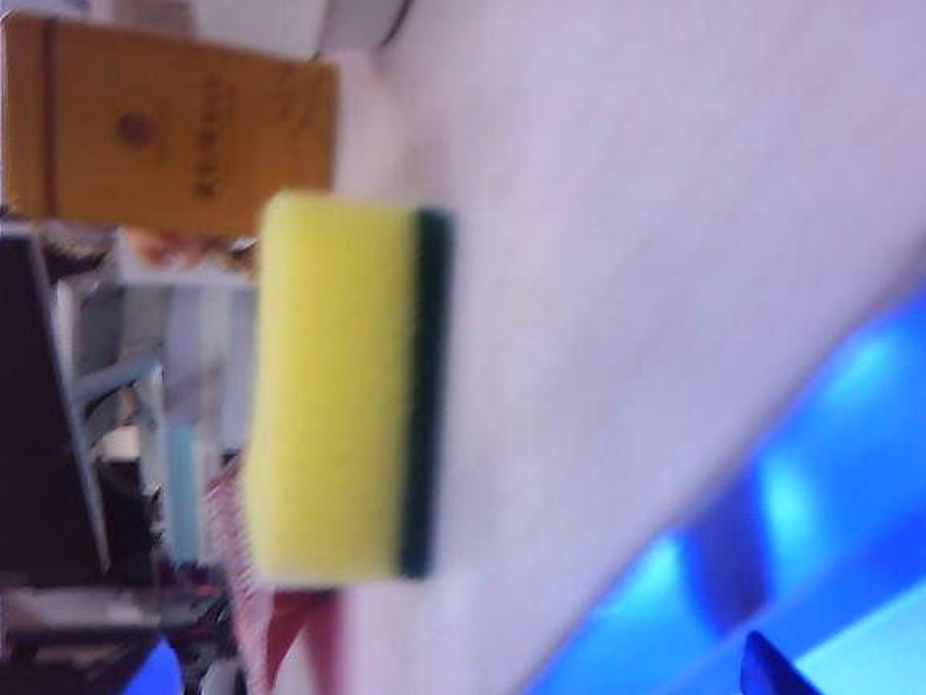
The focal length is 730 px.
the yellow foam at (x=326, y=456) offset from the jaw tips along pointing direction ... 1.6 inches
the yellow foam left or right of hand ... Left
